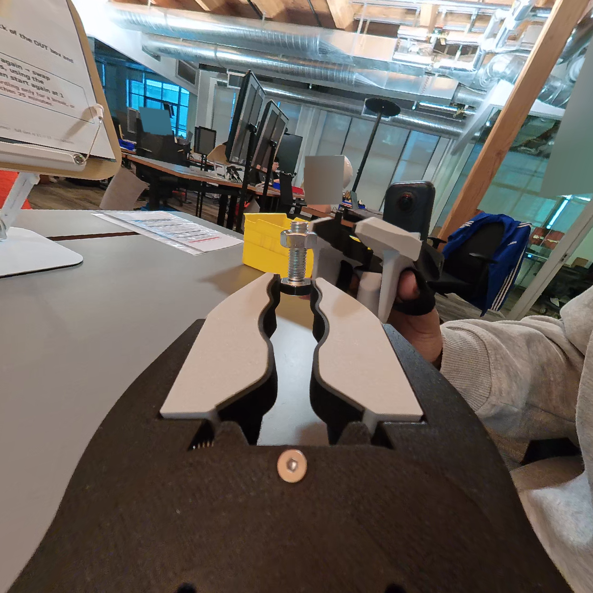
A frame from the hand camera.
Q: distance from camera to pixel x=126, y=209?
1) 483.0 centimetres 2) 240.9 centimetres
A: 2
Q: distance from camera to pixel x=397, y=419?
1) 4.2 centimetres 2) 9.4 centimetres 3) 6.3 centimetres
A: 3
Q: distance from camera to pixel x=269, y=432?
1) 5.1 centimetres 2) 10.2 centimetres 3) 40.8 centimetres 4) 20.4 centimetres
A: 4
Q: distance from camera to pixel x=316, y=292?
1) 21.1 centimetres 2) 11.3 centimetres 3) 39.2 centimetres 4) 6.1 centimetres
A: 2
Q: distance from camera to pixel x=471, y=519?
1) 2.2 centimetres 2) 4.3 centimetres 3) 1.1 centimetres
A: 2
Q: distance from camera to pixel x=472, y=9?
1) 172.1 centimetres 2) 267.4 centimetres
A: 2
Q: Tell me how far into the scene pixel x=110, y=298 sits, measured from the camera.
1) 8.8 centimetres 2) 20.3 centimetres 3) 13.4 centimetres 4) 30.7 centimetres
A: 4
